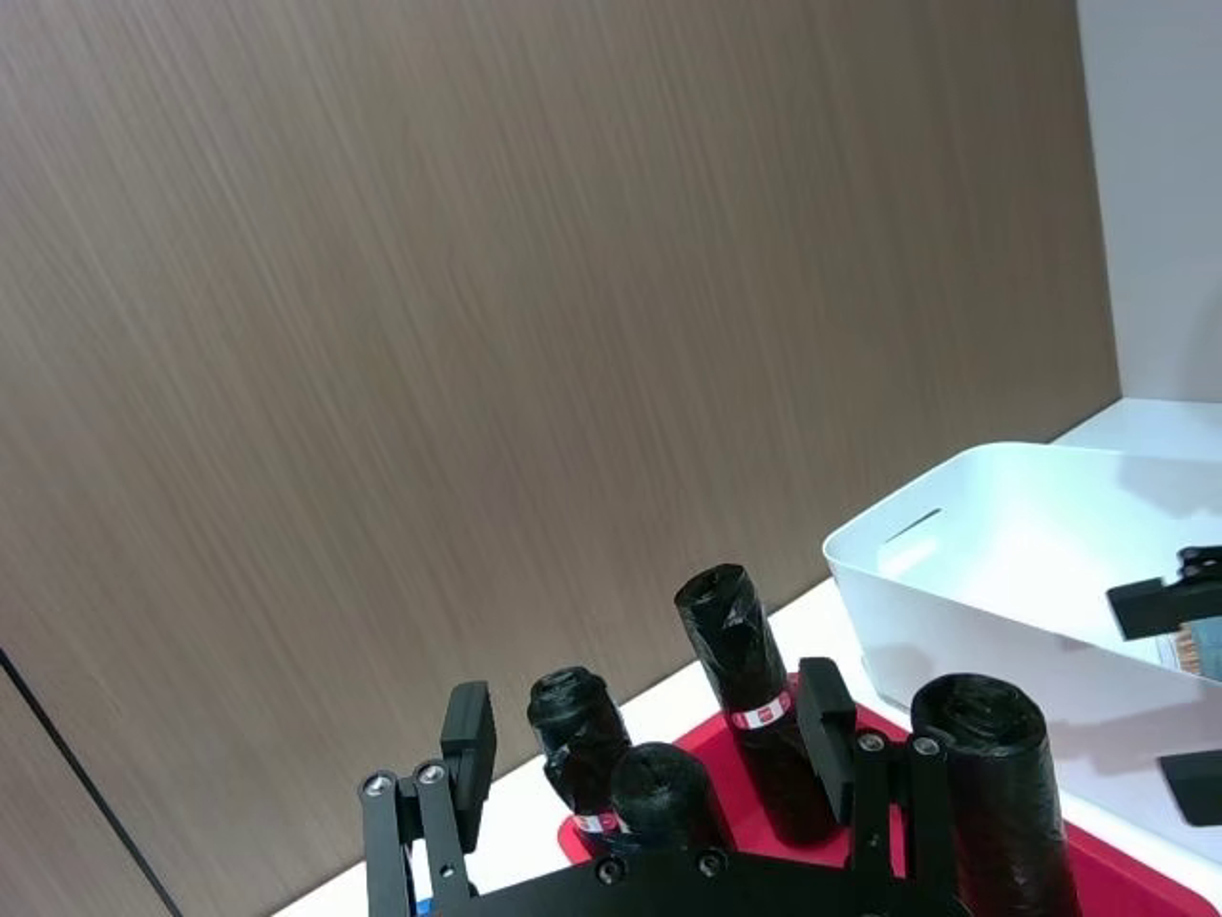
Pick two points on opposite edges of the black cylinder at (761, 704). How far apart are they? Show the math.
Actual span ≈ 15.8 cm
Opposite edges: (704, 571), (819, 840)
Apparent span = √((819 − 704)² + (840 − 571)²) = 293 px
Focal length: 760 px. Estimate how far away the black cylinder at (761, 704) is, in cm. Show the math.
Distance = focal length × actual span ÷ apparent span = 760 × 15.8 ÷ 293 = 41.0 cm
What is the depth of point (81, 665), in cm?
44.1
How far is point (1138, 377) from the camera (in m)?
0.800
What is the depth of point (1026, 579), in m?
0.574
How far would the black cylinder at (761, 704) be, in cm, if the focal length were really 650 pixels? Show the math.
Distance = focal length × actual span ÷ apparent span = 650 × 15.8 ÷ 293 = 35.1 cm
